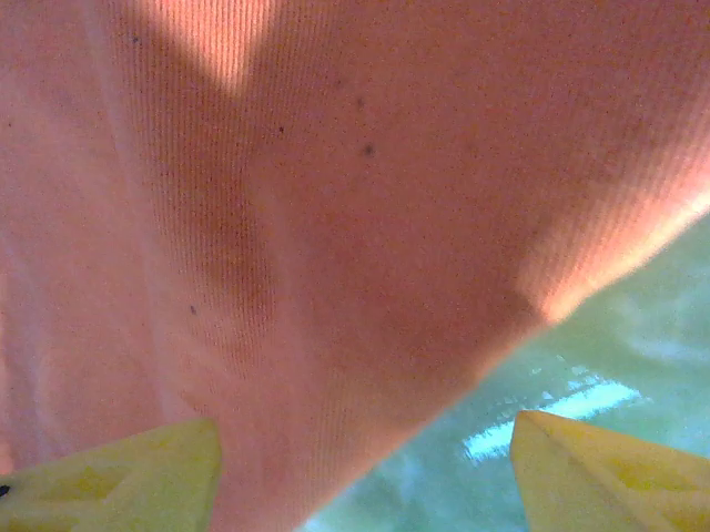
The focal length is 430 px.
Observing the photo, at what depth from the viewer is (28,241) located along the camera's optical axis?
0.215 meters

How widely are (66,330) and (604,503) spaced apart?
25.6 centimetres

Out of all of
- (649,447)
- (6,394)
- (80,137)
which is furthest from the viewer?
(6,394)

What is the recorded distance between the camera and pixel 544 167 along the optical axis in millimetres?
85

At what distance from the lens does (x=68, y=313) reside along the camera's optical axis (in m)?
0.221

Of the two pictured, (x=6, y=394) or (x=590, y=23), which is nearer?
(x=590, y=23)

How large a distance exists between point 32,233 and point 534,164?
0.231m

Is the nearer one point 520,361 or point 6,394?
point 520,361

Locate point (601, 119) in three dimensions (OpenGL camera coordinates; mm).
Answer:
(44, 27, -78)

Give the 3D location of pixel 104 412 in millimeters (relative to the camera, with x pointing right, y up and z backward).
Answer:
(-143, -83, -241)

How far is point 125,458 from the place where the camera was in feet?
0.237

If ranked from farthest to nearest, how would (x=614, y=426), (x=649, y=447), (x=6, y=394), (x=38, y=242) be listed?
(x=6, y=394), (x=38, y=242), (x=614, y=426), (x=649, y=447)

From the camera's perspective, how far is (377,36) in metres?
0.094

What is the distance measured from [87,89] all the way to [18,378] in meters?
0.234

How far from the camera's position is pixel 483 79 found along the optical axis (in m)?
0.086

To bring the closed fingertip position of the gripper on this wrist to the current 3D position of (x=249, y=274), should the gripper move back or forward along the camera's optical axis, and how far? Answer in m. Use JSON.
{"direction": "forward", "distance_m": 0.040}

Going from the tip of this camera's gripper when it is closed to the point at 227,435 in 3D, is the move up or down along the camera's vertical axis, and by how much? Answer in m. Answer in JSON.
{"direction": "down", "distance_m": 0.029}

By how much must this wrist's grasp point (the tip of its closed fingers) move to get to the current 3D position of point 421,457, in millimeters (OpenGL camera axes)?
(19, -26, -47)

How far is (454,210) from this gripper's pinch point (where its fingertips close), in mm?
53

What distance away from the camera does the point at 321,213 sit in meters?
0.115

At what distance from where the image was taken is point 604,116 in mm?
77

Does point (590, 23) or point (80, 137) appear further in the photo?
point (80, 137)

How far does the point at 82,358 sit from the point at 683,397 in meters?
0.261

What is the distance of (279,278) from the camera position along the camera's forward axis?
5.09 inches

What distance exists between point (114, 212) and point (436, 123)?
139 millimetres

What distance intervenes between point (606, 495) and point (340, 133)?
0.090m

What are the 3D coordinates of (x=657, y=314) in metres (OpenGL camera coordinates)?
(0.065, -0.010, -0.093)
